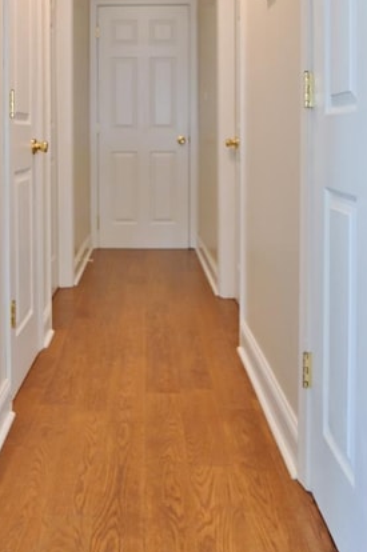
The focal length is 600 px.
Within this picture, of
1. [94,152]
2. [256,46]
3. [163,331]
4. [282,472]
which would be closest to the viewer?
[282,472]

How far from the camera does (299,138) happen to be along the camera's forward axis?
1620 millimetres

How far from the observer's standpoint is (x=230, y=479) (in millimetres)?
1756

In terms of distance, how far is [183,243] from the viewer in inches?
195

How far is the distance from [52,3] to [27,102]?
150 cm

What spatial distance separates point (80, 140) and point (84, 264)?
872 mm

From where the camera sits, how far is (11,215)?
77.5 inches

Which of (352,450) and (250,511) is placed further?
(250,511)

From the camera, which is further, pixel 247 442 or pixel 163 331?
pixel 163 331

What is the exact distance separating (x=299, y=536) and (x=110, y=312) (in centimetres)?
182

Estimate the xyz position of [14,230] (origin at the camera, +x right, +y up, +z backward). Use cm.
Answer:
(-59, 16, -204)

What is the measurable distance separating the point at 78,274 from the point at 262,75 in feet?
7.15

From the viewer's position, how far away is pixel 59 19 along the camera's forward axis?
3353mm

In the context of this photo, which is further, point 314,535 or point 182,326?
point 182,326

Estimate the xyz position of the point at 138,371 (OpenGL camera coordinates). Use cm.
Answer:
(-19, -35, -245)

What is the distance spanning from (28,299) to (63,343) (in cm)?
44

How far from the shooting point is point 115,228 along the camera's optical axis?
4.89m

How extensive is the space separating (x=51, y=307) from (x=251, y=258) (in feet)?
3.62

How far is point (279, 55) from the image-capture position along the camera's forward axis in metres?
1.82

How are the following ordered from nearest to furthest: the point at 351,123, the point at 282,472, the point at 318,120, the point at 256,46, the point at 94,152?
the point at 351,123 < the point at 318,120 < the point at 282,472 < the point at 256,46 < the point at 94,152

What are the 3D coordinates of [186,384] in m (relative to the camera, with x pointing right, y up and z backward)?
(0.00, -0.38, -2.35)

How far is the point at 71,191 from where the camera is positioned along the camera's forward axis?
3572 mm

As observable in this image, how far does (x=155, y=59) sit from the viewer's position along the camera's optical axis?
459cm
